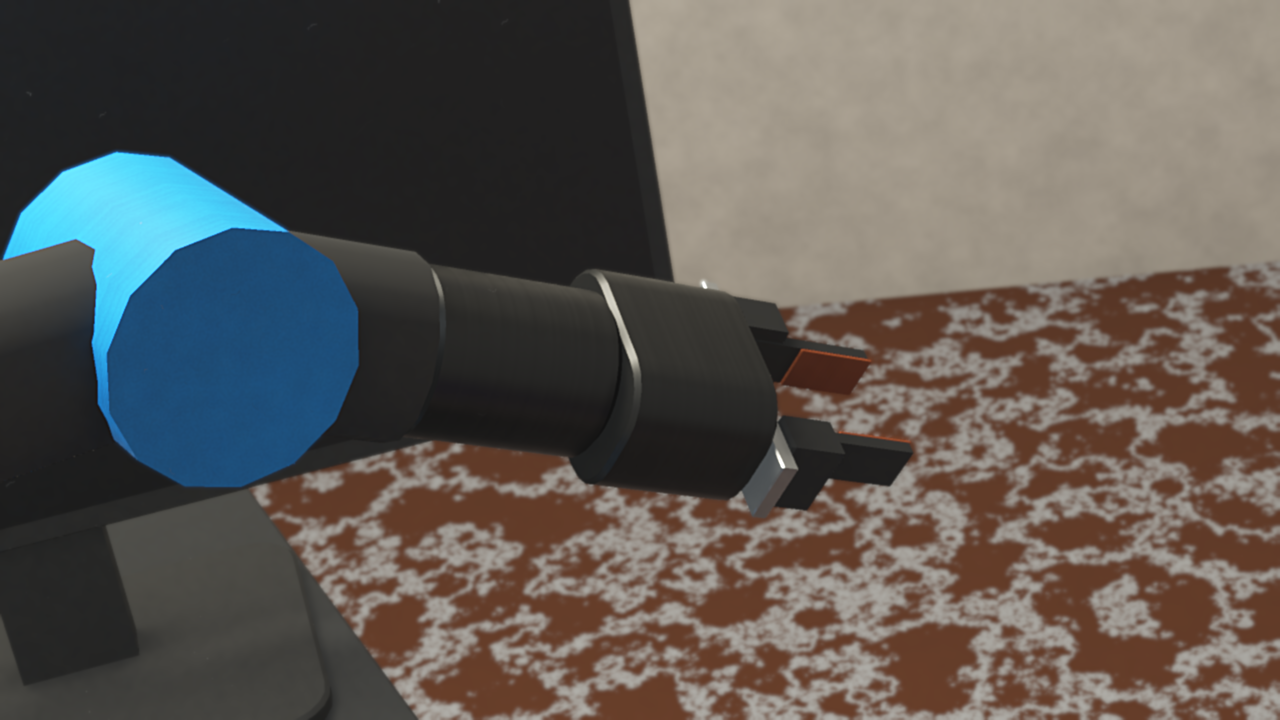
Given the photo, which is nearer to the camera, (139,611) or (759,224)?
(139,611)

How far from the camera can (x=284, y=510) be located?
296.1 centimetres

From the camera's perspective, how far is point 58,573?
1.118 meters

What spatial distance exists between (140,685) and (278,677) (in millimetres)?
67

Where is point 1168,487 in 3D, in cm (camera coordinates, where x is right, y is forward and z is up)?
(59.0, 270.5, -14.2)

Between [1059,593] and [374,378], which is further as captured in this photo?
[1059,593]

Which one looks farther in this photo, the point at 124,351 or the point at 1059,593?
the point at 1059,593

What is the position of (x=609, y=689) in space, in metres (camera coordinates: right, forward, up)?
(-0.032, 2.523, -0.343)

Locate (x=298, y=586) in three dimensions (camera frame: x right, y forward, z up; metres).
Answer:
(-0.166, 1.180, -0.110)

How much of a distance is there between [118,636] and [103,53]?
0.288 m

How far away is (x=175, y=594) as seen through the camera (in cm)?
119.1

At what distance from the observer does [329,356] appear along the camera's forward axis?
0.683 metres

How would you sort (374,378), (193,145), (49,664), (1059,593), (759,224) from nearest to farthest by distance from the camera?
(374,378) < (193,145) < (49,664) < (1059,593) < (759,224)

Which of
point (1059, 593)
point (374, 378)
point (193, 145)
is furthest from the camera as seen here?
point (1059, 593)

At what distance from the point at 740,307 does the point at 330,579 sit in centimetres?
205.1

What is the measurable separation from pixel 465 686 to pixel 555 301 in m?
1.871

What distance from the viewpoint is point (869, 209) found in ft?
10.384

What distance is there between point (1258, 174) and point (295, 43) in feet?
7.436

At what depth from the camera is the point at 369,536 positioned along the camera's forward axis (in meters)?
2.875

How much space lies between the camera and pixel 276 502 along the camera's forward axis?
298.1 centimetres

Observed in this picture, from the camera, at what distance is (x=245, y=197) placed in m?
1.054

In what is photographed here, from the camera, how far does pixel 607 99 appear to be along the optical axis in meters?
1.078

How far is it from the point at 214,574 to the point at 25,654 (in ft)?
0.355
